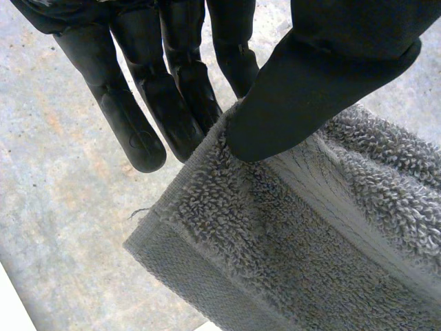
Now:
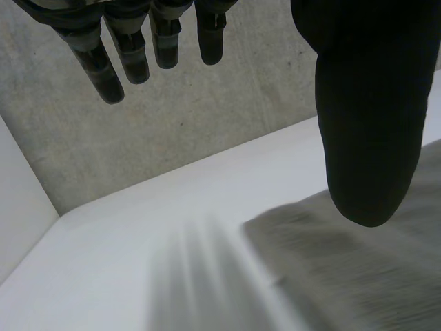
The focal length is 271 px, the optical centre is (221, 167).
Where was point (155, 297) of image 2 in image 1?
out of view
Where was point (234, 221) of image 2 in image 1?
out of view
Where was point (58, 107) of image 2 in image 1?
[80, 282]
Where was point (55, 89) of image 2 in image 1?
[77, 264]
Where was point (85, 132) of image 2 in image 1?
[107, 301]
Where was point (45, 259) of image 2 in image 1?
out of view
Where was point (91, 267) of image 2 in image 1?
out of view
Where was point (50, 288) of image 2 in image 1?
out of view
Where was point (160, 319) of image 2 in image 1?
out of view
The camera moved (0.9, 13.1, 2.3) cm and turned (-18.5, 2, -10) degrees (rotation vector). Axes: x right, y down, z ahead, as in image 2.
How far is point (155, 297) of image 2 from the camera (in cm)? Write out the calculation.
Same point in image 1: out of view, so can't triangulate
Estimated depth ~ 27.3 cm
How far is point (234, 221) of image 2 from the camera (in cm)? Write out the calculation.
Same point in image 1: out of view, so can't triangulate
Estimated depth ~ 36.6 cm
